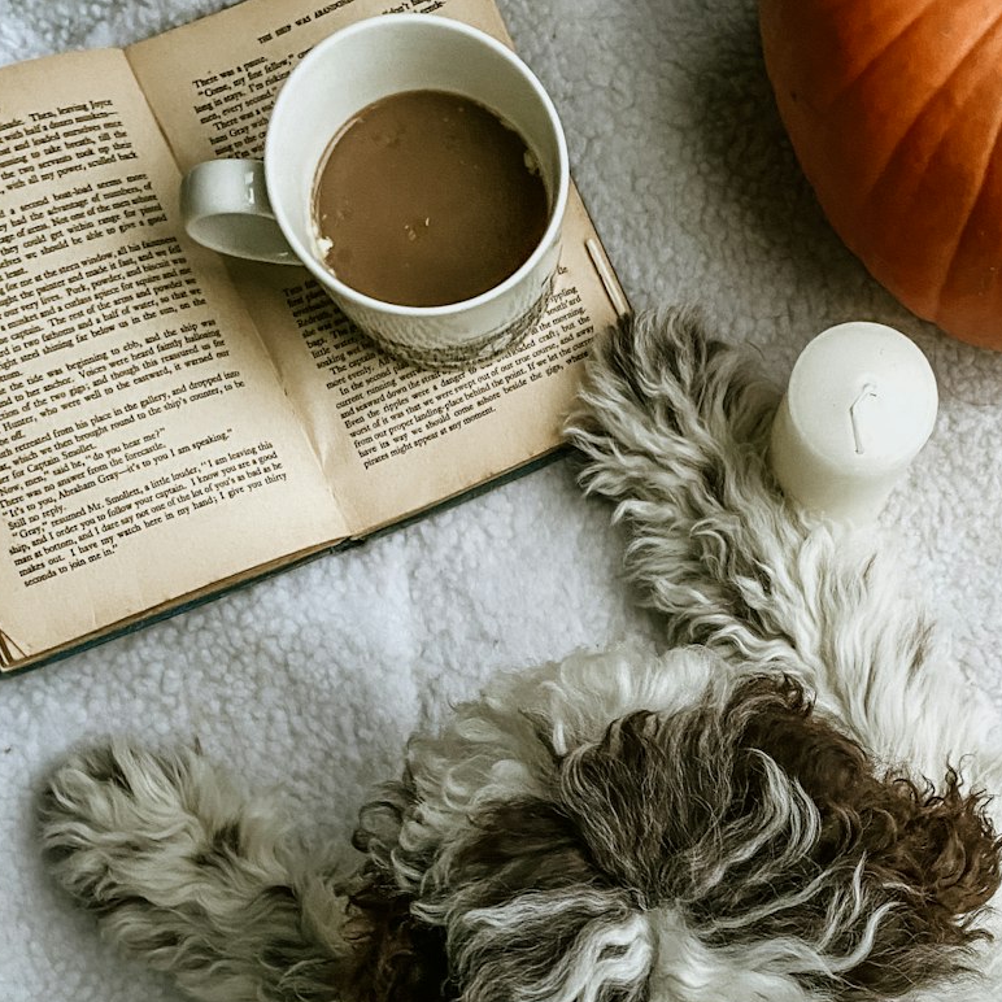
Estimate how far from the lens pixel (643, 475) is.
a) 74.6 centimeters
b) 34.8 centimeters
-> a
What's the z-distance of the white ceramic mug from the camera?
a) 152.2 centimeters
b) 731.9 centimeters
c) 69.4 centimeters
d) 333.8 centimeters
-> c
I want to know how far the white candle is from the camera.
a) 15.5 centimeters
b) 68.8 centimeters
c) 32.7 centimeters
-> b
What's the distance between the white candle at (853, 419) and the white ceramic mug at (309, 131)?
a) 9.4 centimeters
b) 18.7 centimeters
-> b
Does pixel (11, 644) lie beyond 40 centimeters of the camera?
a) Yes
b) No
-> a
